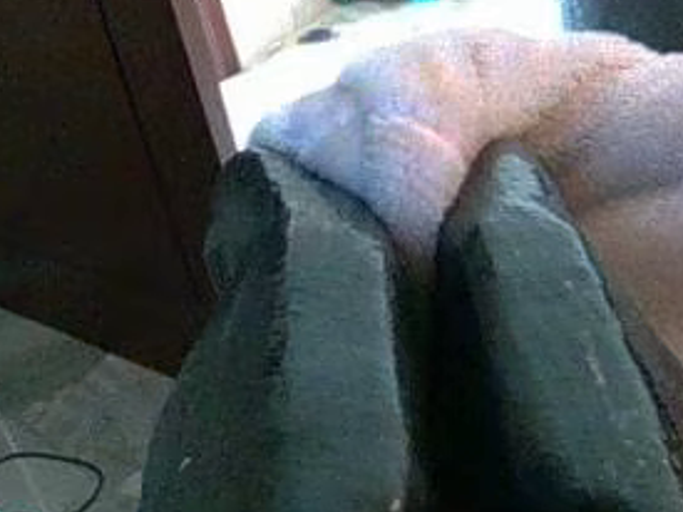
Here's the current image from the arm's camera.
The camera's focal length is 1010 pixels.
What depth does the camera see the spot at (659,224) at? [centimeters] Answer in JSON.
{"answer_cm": 9.8}

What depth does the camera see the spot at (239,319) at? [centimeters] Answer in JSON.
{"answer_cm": 6.6}

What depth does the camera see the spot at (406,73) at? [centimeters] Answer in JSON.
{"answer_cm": 9.0}

